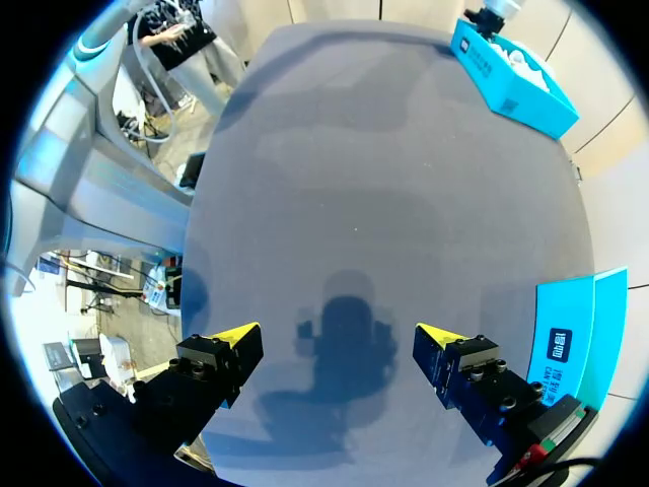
How far into the scene is the surface at [247, 149], counting from the camera in mm? Roughly is fine. Format: JSON
Answer: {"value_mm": 344}
From where this photo was taken, how far away is the surface at [353, 247] in mm? Roughly is fine. Format: JSON
Answer: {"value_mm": 297}
Range to the surface at [320, 211] in mm? Roughly is fine. Format: JSON
Answer: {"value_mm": 310}
Not the pixel distance, the real one: how far is the surface at [420, 191] from the surface at [353, 247] in mm? Roughly is fine. Format: JSON
Answer: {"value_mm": 138}
